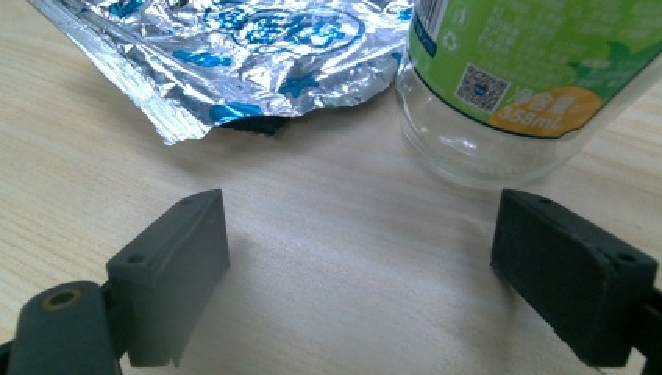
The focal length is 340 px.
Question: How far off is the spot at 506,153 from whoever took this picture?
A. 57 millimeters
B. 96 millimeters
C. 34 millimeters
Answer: B. 96 millimeters

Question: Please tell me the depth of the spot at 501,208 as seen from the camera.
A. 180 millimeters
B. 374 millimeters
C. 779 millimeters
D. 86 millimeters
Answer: D. 86 millimeters

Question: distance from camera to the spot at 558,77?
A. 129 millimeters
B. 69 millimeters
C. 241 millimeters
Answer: B. 69 millimeters

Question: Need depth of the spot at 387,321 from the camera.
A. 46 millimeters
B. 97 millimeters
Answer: B. 97 millimeters

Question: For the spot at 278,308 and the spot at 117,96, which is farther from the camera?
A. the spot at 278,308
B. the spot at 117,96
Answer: B. the spot at 117,96

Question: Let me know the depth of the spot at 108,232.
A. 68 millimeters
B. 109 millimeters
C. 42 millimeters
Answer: B. 109 millimeters

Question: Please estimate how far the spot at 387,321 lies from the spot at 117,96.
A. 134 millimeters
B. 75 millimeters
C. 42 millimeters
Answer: A. 134 millimeters

